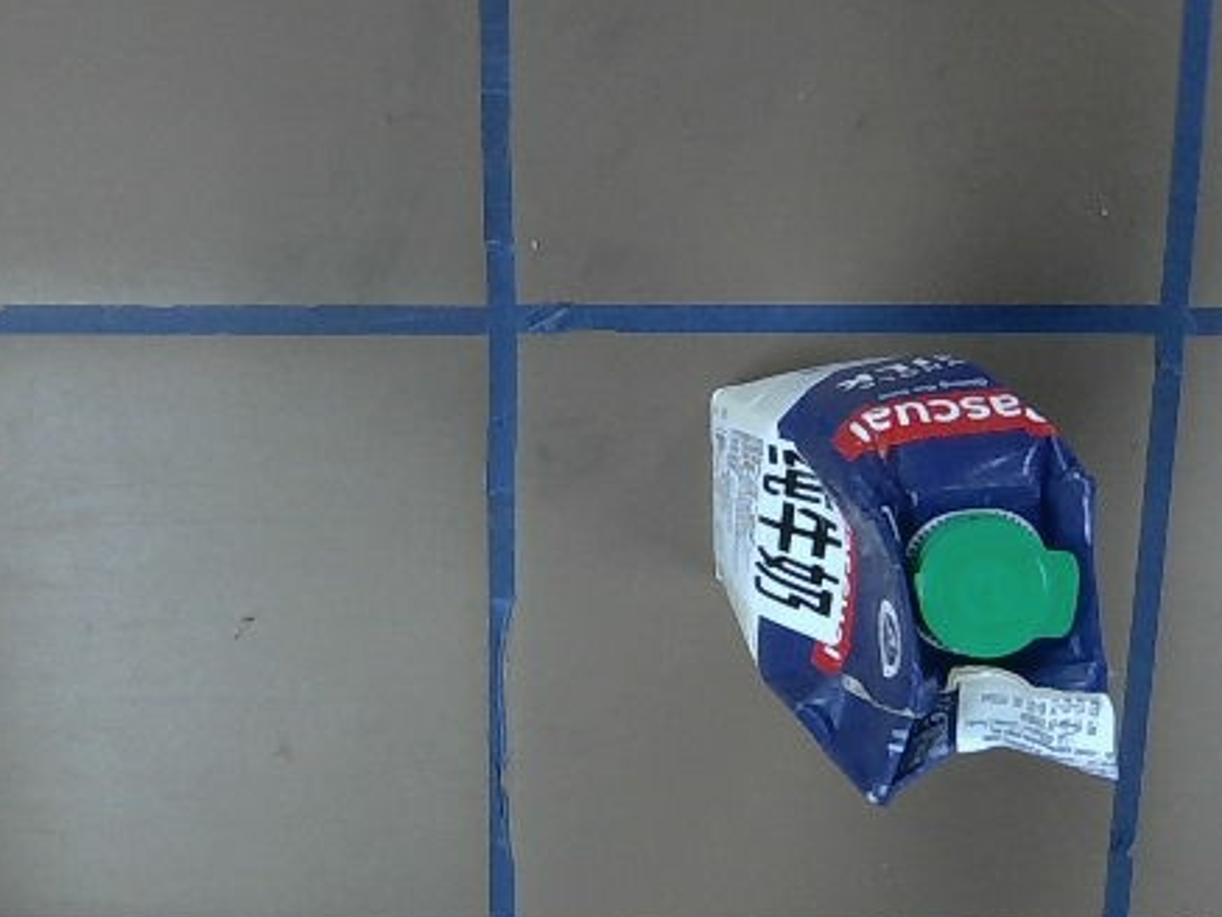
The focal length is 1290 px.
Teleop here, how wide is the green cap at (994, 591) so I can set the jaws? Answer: 3.5 centimetres.
